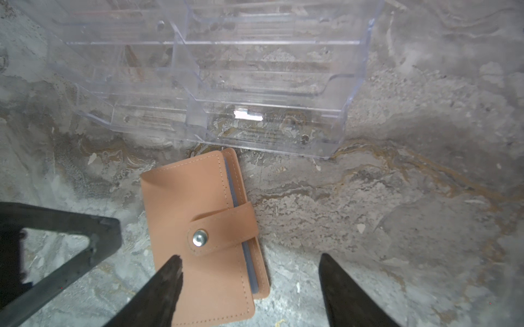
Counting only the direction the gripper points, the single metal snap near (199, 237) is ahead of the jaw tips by 2.6 cm.
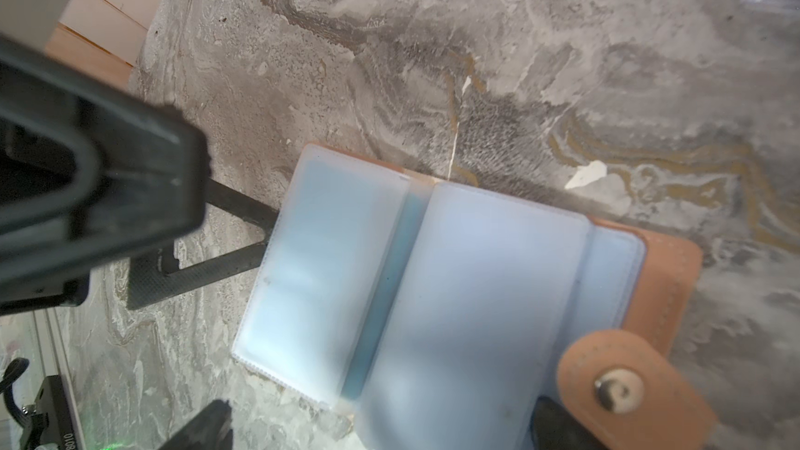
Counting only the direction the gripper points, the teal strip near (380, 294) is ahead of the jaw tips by 3.3 cm.
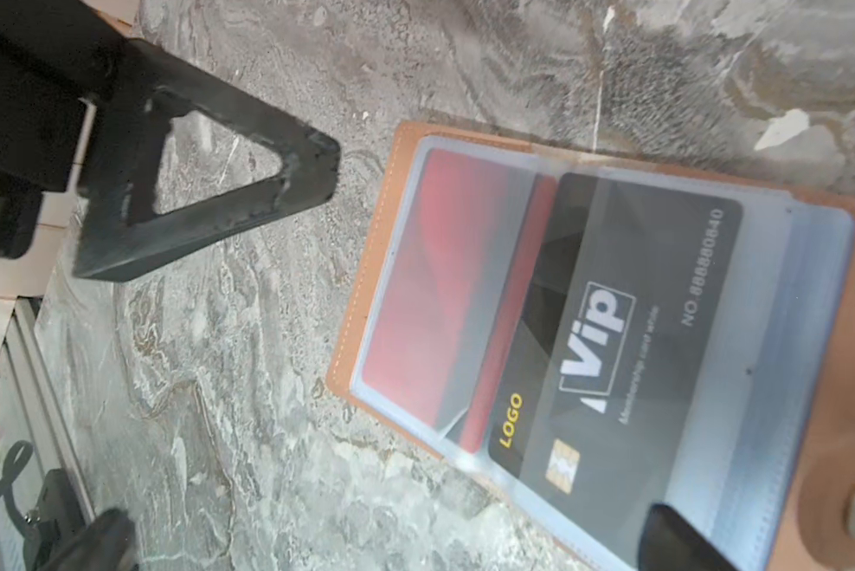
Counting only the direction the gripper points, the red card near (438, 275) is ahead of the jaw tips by 11.1 cm.
